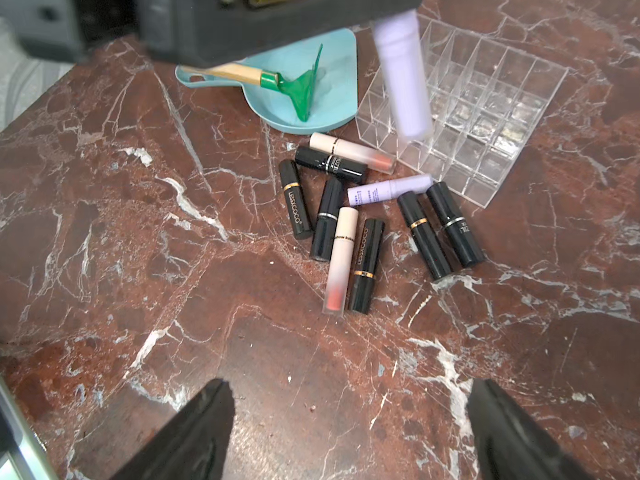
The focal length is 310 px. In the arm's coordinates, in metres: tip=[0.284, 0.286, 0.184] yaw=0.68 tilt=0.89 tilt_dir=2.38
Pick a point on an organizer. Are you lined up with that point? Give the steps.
Organizer: at (468, 142)
Where the gripper would land if it went straight down: (383, 372)
Gap right in the picture ~ 0.091 m
Gap up in the picture ~ 0.192 m
Picture right, in the arm's axes = (cos(yaw), sin(yaw)) = (cos(0.68), sin(0.68)) = (0.778, 0.629)
Picture up, in the arm's axes = (-sin(yaw), cos(yaw)) = (-0.629, 0.778)
Move = gap right * picture right + gap up * picture up = 0.091 * (0.778, 0.629) + 0.192 * (-0.629, 0.778) = (-0.050, 0.207) m
Target = tip + move = (0.284, 0.286) + (-0.050, 0.207) = (0.234, 0.493) m
Length of the move = sqrt((-0.050)**2 + 0.207**2) = 0.213 m
Lined up (within 0.02 m)? 0.213 >= 0.02, so no
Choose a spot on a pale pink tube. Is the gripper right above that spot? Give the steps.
Pale pink tube: at (346, 229)
Where the gripper would land if it went straight down: (383, 372)
Gap right in the picture ~ -0.030 m
Gap up in the picture ~ 0.112 m
Picture right, in the arm's axes = (cos(yaw), sin(yaw)) = (cos(0.68), sin(0.68)) = (0.778, 0.629)
Picture up, in the arm's axes = (-sin(yaw), cos(yaw)) = (-0.629, 0.778)
Move = gap right * picture right + gap up * picture up = -0.030 * (0.778, 0.629) + 0.112 * (-0.629, 0.778) = (-0.094, 0.068) m
Target = tip + move = (0.284, 0.286) + (-0.094, 0.068) = (0.190, 0.354) m
Length of the move = sqrt((-0.094)**2 + 0.068**2) = 0.116 m
Lined up (within 0.02 m)? 0.116 >= 0.02, so no
